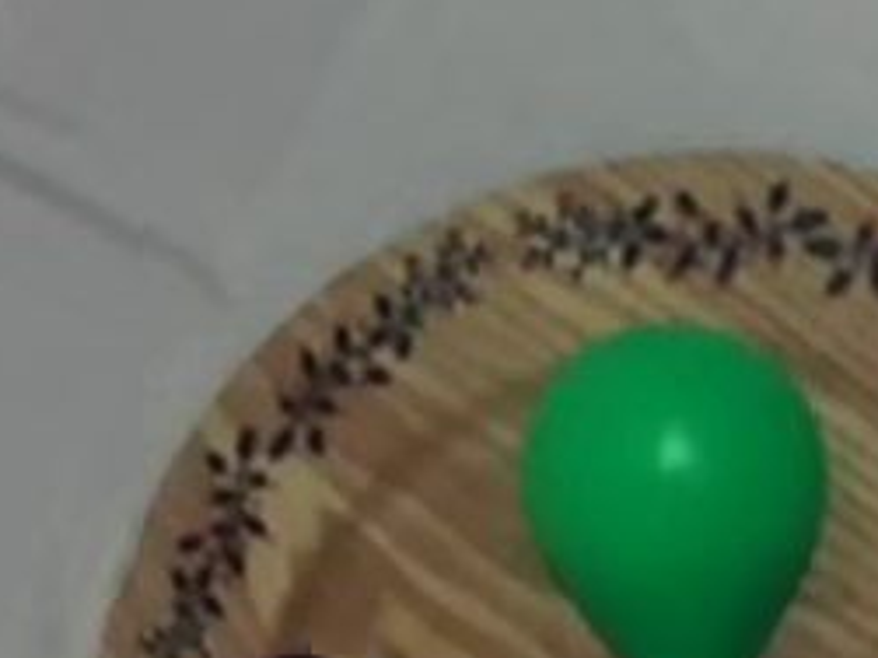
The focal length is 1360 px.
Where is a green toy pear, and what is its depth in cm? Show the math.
Location: (676, 453)
Opposite edges: (584, 347), (775, 624)
Apparent size = sqrt((775 - 584)**2 + (624 - 347)**2) = 336 px
Real size ~ 7.6 cm
Depth = focal length * real size / apparent size = 1360 * 7.6 / 336 = 30.8 cm
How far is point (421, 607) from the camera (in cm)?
35.4
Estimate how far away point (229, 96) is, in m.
0.427
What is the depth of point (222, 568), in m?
0.365
